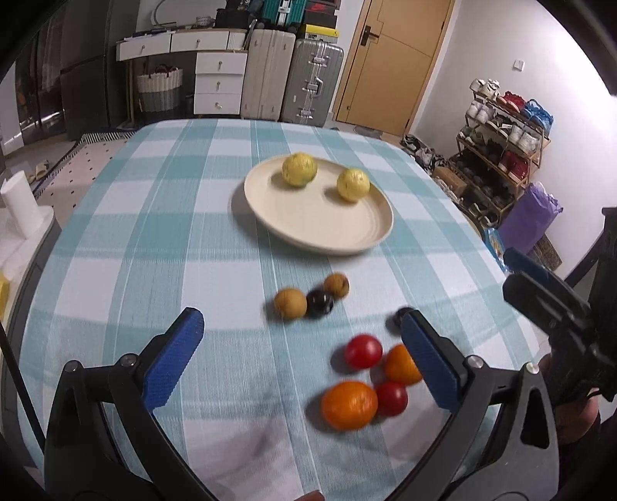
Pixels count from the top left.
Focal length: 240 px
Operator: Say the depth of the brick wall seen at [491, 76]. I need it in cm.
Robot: Not visible.
Operator: Where in the image can you see a tan round fruit?
Robot: [290, 304]
Operator: Kindly provide the distance between the round cream plate seen at [308, 227] and the point at [292, 132]. I need it in cm.
Robot: Approx. 32.9 cm.
Operator: In this picture, how far from the camera is the dark purple fruit seen at [319, 303]? I need it in cm.
Robot: Approx. 20.4 cm.
